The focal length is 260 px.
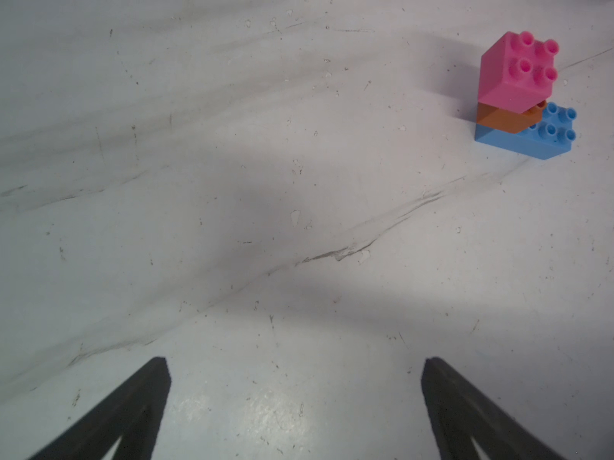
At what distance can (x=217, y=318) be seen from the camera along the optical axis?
16.7 centimetres

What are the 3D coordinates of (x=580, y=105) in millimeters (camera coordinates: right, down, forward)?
(237, -101, 229)

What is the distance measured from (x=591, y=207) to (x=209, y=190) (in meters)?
0.304

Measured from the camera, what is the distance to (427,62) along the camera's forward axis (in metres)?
0.211

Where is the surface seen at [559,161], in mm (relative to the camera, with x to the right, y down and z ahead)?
(209, -54, 219)

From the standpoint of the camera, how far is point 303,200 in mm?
184

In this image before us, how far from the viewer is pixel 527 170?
21.4cm

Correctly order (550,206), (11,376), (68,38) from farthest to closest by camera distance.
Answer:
(550,206) > (68,38) > (11,376)

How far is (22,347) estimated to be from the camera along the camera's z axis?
0.150 m

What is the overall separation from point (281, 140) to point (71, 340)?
17.9cm

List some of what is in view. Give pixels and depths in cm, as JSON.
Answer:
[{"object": "pink brick", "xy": [514, 71], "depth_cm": 14.8}]

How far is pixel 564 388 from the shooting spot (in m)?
0.197

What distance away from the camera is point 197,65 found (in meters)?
0.183

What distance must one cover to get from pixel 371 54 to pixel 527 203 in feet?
0.544

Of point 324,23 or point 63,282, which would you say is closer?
point 63,282

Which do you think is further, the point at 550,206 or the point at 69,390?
the point at 550,206

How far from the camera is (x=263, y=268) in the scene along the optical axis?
0.573 feet

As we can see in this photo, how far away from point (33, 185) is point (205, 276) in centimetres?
12.2
